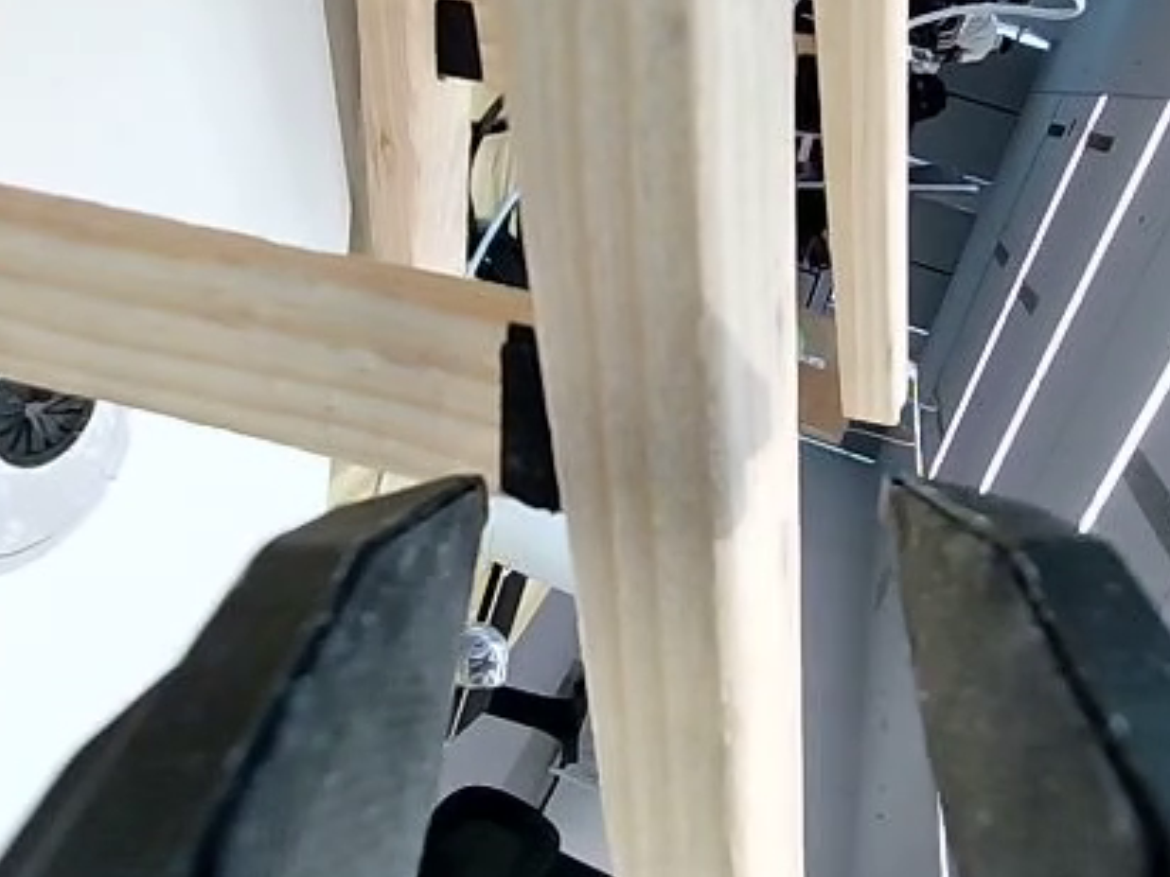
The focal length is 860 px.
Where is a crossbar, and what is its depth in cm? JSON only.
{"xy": [177, 310], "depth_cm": 11.6}
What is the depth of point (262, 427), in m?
0.122
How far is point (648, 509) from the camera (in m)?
0.091
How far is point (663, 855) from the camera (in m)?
0.109
